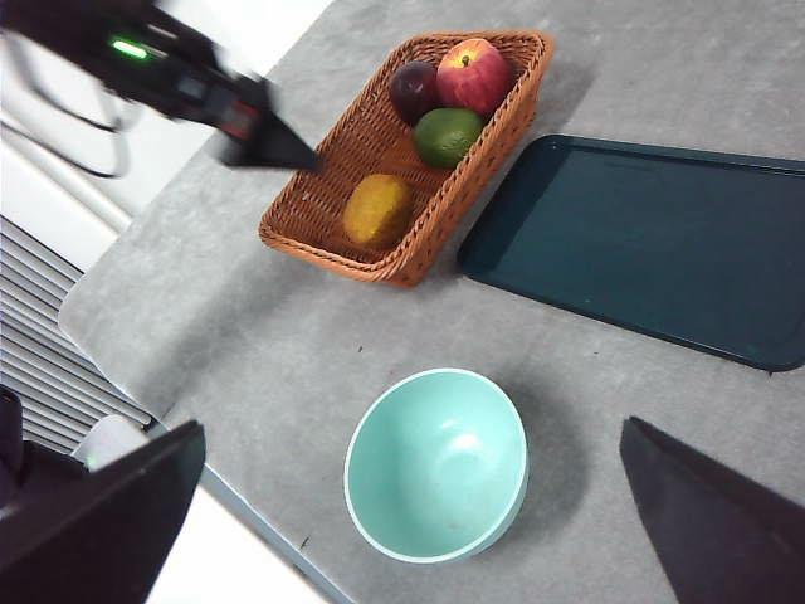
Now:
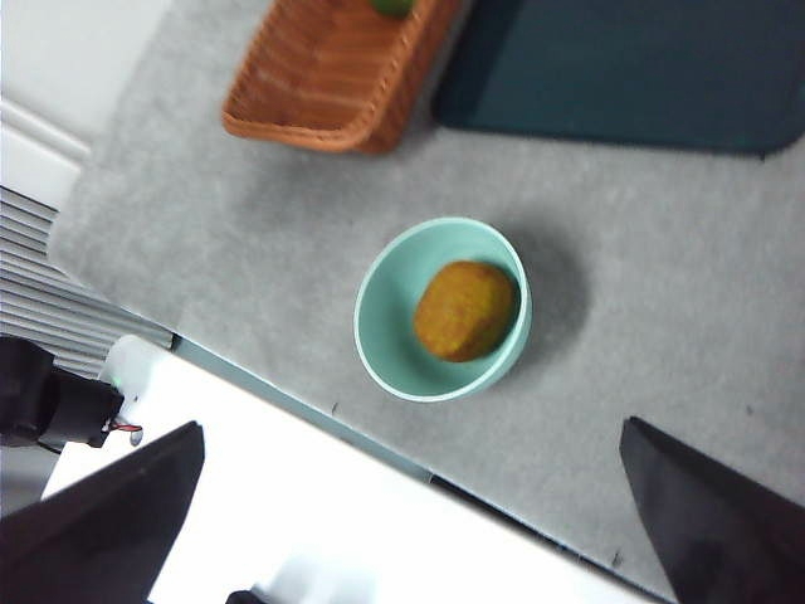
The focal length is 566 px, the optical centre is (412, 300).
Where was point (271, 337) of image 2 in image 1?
[256, 450]
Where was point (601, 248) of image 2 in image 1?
[604, 430]
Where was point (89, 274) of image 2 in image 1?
[93, 346]
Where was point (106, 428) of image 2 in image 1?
hidden
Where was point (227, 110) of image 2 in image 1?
[265, 220]
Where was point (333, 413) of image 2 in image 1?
[302, 548]
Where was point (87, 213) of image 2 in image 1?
[107, 285]
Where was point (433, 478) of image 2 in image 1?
out of view
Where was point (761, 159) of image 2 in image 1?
[769, 375]
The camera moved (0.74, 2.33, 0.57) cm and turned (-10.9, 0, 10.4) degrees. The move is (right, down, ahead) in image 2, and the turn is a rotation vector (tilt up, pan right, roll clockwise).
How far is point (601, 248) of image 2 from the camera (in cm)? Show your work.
In image 1: (604, 430)
Lens distortion: small
With the camera's turn undone = (604, 430) rotated by (10.9, 0, -10.4) degrees = (611, 285)
Shift in y = 285 - 248 = 37 px
Pixels from centre = 285 - 300 = -15 px
Depth = (focal length * move down - pixels from centre * move ahead) / shift = (566 * 2.33 - (-15) * 0.57) / 37 = (1318.78 - (-8.55)) / 37 = 1327.33 / 37 = 35.9 cm
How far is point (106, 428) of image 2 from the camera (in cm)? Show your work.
In image 1: hidden, so can't triangulate
Depth ~ 54.2 cm
